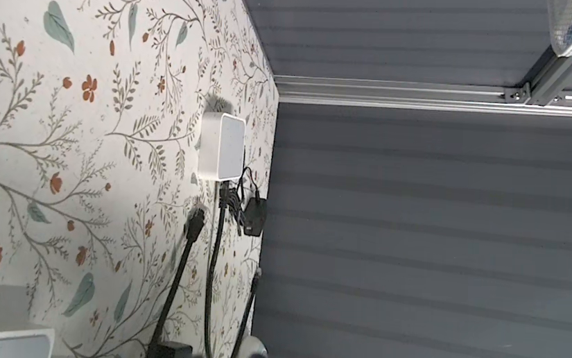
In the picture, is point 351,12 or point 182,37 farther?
point 351,12

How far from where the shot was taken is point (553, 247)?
83.7cm

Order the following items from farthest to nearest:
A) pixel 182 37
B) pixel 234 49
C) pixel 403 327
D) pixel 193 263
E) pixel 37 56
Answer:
pixel 403 327, pixel 234 49, pixel 193 263, pixel 182 37, pixel 37 56

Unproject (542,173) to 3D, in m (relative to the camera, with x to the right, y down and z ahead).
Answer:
(0.425, -0.016, 0.861)

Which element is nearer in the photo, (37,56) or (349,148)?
(37,56)

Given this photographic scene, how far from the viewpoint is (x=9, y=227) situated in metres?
0.226

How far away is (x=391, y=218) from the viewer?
87.8 cm

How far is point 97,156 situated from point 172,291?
18.8 centimetres

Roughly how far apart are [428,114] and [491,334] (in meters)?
0.354

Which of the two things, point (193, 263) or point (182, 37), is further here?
point (193, 263)

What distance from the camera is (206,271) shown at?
0.557m

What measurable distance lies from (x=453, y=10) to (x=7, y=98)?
23.79 inches

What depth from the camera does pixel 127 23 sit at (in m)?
0.315

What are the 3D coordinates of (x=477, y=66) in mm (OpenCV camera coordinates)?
(313, -180, 815)

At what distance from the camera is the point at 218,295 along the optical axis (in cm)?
61.6

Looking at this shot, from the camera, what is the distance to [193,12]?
17.09 inches

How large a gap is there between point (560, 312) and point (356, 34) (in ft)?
1.679

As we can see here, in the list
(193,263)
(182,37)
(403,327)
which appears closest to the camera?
(182,37)

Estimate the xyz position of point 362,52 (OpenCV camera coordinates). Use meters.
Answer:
(0.127, -0.205, 0.803)

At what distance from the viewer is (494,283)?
83.7cm

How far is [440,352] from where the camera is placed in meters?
0.827

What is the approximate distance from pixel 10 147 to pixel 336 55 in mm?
671

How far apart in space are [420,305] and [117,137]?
658 millimetres
